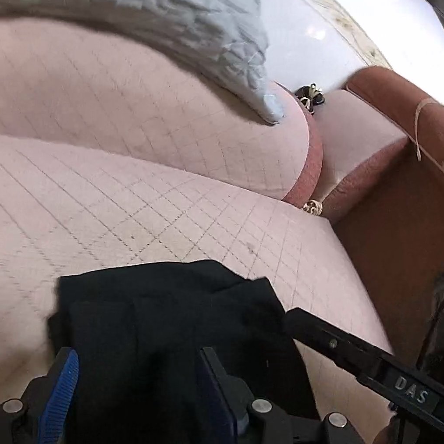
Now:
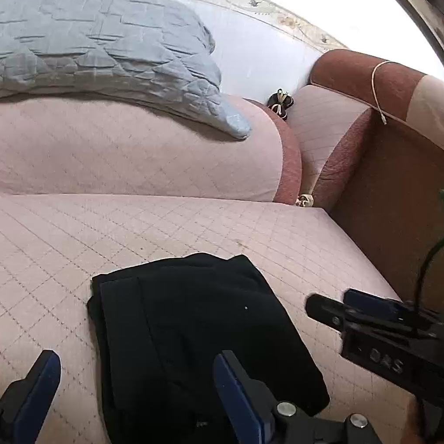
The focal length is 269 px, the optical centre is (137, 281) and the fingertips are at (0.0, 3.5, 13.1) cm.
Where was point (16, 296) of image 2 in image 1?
out of view
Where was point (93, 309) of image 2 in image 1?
[54, 328]
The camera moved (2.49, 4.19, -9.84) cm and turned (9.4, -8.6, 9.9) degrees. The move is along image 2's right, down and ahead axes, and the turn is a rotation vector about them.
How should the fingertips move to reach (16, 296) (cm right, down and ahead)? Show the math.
Match in image 1: out of view, so can't triangulate
Estimated depth ≈ 27.7 cm
Right of the camera ≈ -13.4 cm
Down from the camera ≈ 1.6 cm
Offset = (right, down, depth) - fingertips = (-13.4, 1.6, 27.7) - (0.0, 3.5, 13.1) = (-13.4, -1.9, 14.6) cm
Between the fingers? no
